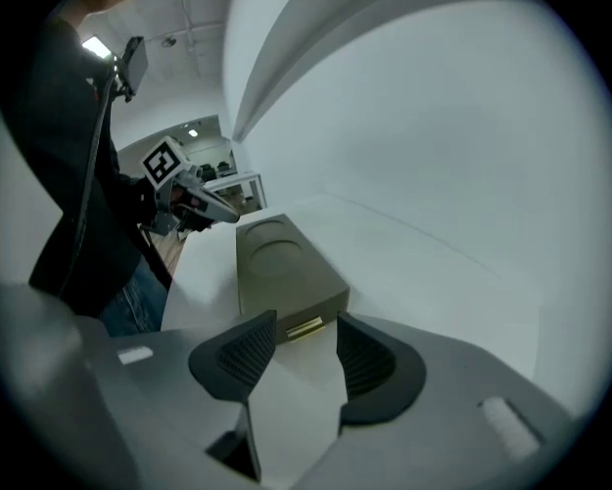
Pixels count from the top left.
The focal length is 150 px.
depth of the surface at 359,266 = 0.27 meters
more distant of the small yellow strip at 304,329 / the surface at 402,239 = the surface at 402,239
the box at 283,271-to-surface at 321,232 depth gap = 0.20 meters
the surface at 392,271 distance from lens = 0.25 meters
the surface at 306,125 distance to camera = 0.58 meters
est. distance the surface at 306,125 to the small yellow strip at 304,329 = 0.79 meters
the surface at 290,193 camera distance = 1.08 meters
